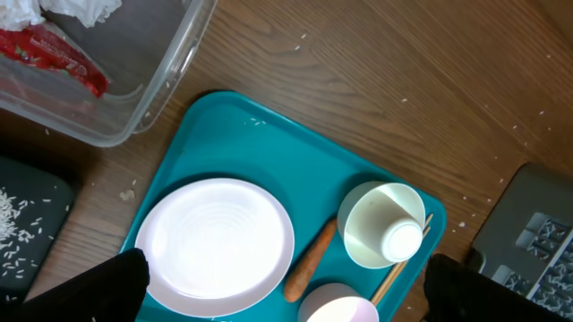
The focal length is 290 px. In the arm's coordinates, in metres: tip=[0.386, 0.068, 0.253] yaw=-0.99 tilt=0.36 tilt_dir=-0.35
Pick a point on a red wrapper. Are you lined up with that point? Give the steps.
Red wrapper: pixel (32, 46)
Going straight down, the gripper lands at: (222, 137)
Offset right in the picture ≈ -0.155 m
Offset up in the picture ≈ 0.088 m
Picture right, in the arm's axes = (cos(yaw), sin(yaw)) = (cos(-0.99), sin(-0.99)) = (0.549, -0.836)
Picture up, in the arm's axes = (-sin(yaw), cos(yaw)) = (0.836, 0.549)
Move = offset right × picture right + offset up × picture up = -0.155 × (0.549, -0.836) + 0.088 × (0.836, 0.549) = (-0.012, 0.178) m
New position = tip + move = (0.386, 0.068) + (-0.012, 0.178) = (0.374, 0.246) m
Distance to move = √((-0.012)² + 0.178²) = 0.178 m
Lined up (within 0.02 m)? 0.178 ≥ 0.02, so no
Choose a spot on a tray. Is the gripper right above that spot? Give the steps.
Tray: pixel (237, 141)
Going straight down, the gripper lands at: (222, 137)
Offset right in the picture ≈ 0.018 m
Offset up in the picture ≈ -0.006 m
Picture right, in the arm's axes = (cos(yaw), sin(yaw)) = (cos(-0.99), sin(-0.99)) = (0.549, -0.836)
Picture up, in the arm's axes = (-sin(yaw), cos(yaw)) = (0.836, 0.549)
Move = offset right × picture right + offset up × picture up = 0.018 × (0.549, -0.836) + (-0.006) × (0.836, 0.549) = (0.005, -0.018) m
New position = tip + move = (0.386, 0.068) + (0.005, -0.018) = (0.391, 0.050) m
Distance to move = √(0.005² + (-0.018)²) = 0.019 m
Lined up (within 0.02 m)? 0.019 < 0.02, so yes
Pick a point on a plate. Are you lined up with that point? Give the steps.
Plate: pixel (216, 240)
Going straight down, the gripper lands at: (222, 137)
Offset right in the picture ≈ -0.013 m
Offset up in the picture ≈ -0.128 m
Picture right, in the arm's axes = (cos(yaw), sin(yaw)) = (cos(-0.99), sin(-0.99)) = (0.549, -0.836)
Picture up, in the arm's axes = (-sin(yaw), cos(yaw)) = (0.836, 0.549)
Move = offset right × picture right + offset up × picture up = -0.013 × (0.549, -0.836) + (-0.128) × (0.836, 0.549) = (-0.114, -0.059) m
New position = tip + move = (0.386, 0.068) + (-0.114, -0.059) = (0.272, 0.009) m
Distance to move = √((-0.114)² + (-0.059)²) = 0.128 m
Lined up (within 0.02 m)? 0.128 ≥ 0.02, so no
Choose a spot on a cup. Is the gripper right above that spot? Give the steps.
Cup: pixel (380, 210)
Going straight down, the gripper lands at: (222, 137)
Offset right in the picture ≈ 0.179 m
Offset up in the picture ≈ -0.085 m
Picture right, in the arm's axes = (cos(yaw), sin(yaw)) = (cos(-0.99), sin(-0.99)) = (0.549, -0.836)
Picture up, in the arm's axes = (-sin(yaw), cos(yaw)) = (0.836, 0.549)
Move = offset right × picture right + offset up × picture up = 0.179 × (0.549, -0.836) + (-0.085) × (0.836, 0.549) = (0.027, -0.196) m
New position = tip + move = (0.386, 0.068) + (0.027, -0.196) = (0.413, -0.128) m
Distance to move = √(0.027² + (-0.196)²) = 0.198 m
Lined up (within 0.02 m)? 0.198 ≥ 0.02, so no
